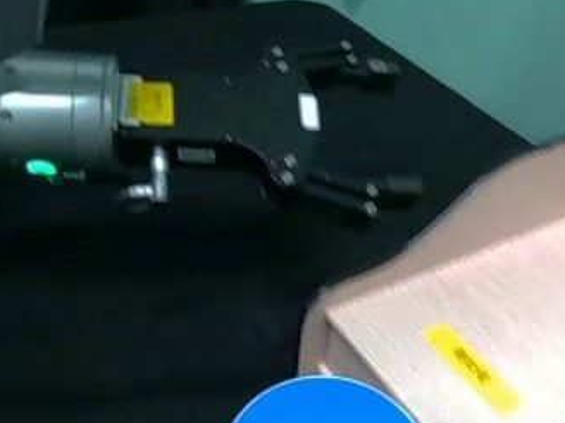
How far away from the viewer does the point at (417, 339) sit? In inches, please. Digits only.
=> 12
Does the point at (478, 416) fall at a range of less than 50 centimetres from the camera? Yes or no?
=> yes
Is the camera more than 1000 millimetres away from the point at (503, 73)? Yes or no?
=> no
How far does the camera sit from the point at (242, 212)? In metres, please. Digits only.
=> 0.50
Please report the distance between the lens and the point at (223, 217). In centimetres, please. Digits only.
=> 50
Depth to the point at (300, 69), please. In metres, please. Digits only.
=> 0.36
